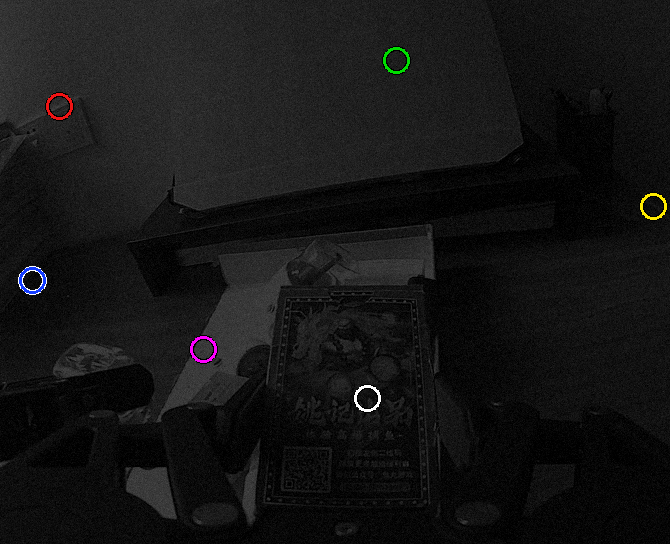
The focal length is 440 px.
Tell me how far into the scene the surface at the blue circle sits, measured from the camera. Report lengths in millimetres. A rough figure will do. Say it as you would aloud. six hundred forty-nine millimetres
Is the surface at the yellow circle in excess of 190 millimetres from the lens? yes
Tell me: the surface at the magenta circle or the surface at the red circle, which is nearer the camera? the surface at the magenta circle
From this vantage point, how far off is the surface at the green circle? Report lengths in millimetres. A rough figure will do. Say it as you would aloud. four hundred forty-five millimetres
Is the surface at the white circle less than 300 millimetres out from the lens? yes
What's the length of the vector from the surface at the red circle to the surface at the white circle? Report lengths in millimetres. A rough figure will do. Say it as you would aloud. seven hundred twenty-three millimetres
